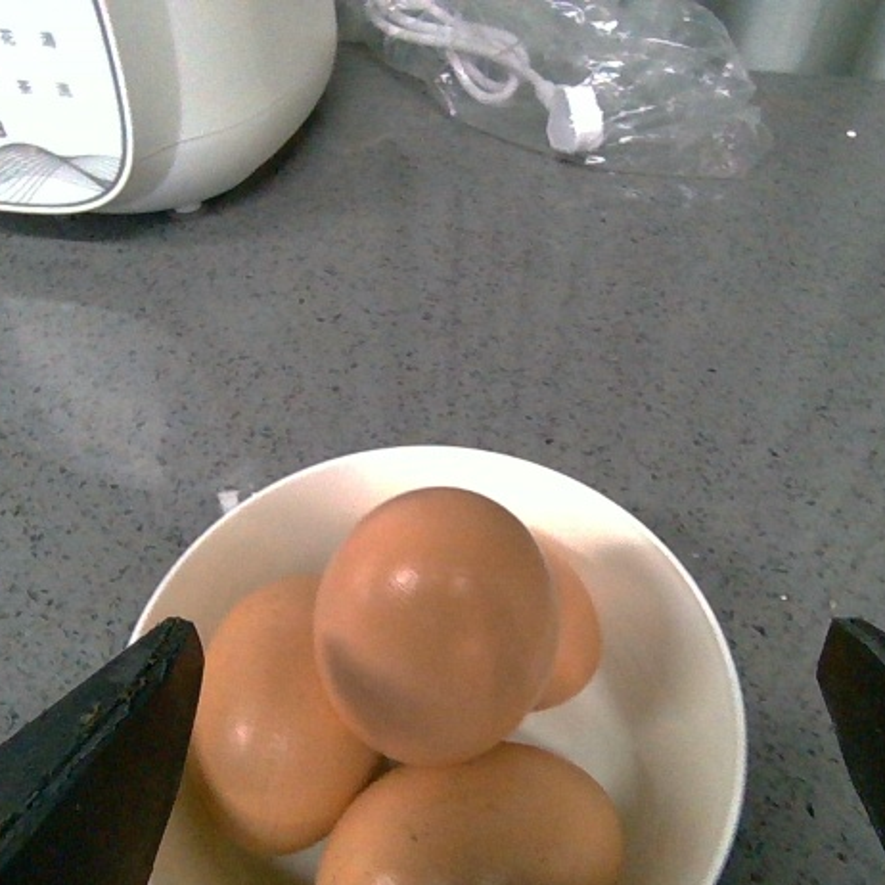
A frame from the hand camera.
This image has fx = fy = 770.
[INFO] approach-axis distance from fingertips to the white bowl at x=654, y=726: 3.5 cm.
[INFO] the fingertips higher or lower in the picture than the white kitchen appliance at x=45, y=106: Lower.
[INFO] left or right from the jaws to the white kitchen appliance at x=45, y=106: Left.
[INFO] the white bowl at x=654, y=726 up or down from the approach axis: Down.
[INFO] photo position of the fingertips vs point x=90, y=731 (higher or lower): Higher.
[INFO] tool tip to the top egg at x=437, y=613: 1.7 cm.
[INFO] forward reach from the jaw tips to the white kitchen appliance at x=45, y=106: 22.6 cm.
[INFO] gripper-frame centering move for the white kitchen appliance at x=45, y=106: Left 14.9 cm, up 4.7 cm.
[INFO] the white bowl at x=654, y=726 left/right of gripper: Right.
